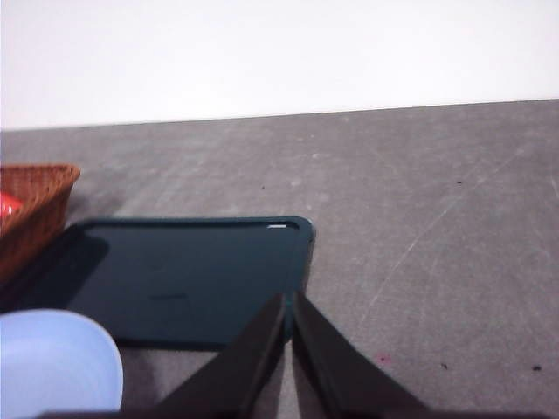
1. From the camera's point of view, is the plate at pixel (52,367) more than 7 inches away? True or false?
true
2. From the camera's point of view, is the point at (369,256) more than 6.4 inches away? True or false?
true
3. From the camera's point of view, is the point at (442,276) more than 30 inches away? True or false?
false
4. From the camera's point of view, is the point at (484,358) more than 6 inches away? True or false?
true
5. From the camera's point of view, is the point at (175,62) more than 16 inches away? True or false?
true
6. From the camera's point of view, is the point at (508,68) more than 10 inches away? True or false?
true
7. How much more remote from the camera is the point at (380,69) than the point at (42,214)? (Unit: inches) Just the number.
11.4
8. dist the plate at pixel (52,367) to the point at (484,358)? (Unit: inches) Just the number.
11.5
